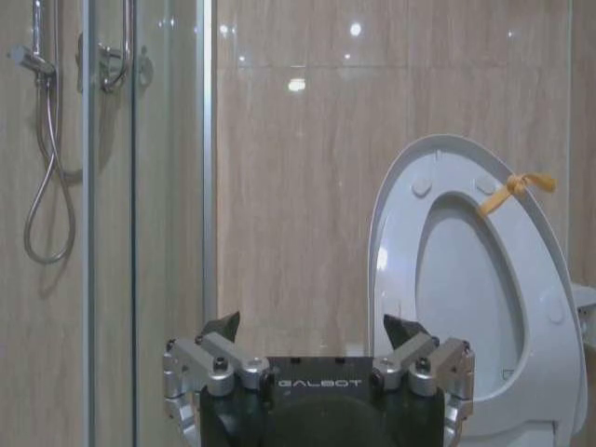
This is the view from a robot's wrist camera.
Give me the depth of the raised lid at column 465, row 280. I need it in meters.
Approximately 0.63m

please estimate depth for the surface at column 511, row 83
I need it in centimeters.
Approximately 89cm

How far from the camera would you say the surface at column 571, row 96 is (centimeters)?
Approximately 88cm

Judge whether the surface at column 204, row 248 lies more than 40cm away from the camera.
Yes

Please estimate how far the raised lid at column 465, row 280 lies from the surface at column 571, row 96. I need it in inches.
Approximately 25in

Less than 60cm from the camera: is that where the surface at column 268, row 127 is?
No

